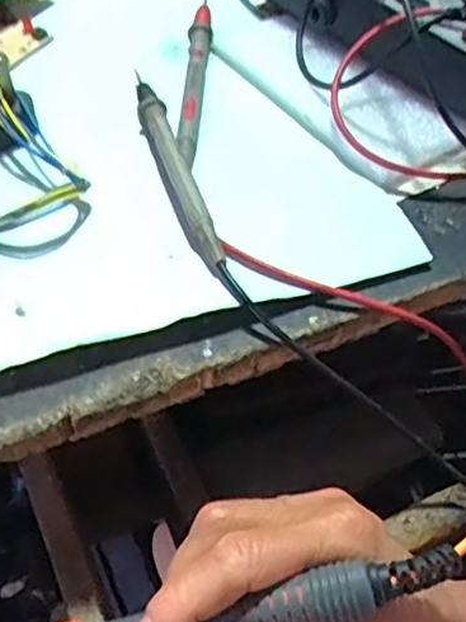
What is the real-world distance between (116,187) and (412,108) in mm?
150

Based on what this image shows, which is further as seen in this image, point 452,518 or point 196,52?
point 196,52

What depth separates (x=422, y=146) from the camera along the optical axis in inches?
13.96

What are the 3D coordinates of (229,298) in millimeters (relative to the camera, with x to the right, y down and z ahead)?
(-1, -4, 294)

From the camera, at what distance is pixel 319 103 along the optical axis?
362 mm

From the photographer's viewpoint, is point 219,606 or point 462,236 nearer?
point 219,606

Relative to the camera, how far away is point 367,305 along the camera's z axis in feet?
0.990

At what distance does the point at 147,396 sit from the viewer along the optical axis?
0.282 meters

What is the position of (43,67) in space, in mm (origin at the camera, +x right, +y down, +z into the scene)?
(-98, -125, 399)

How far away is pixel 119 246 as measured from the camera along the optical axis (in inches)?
12.63

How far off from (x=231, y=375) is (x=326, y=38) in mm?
198

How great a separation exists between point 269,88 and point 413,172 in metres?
0.093

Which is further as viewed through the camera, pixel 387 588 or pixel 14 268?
pixel 14 268

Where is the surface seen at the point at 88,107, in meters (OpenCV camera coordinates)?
(-0.072, -0.100, 0.379)

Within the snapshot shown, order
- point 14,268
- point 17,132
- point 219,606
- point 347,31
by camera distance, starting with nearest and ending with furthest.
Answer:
point 219,606, point 14,268, point 17,132, point 347,31

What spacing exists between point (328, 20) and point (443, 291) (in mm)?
161

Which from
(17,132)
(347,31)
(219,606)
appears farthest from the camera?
(347,31)

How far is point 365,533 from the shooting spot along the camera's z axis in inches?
9.66

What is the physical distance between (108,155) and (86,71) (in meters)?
0.062

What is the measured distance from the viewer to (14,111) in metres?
0.353

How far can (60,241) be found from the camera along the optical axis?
322mm

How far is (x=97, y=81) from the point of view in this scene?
38.9 cm

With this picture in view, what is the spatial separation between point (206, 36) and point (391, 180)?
132 millimetres
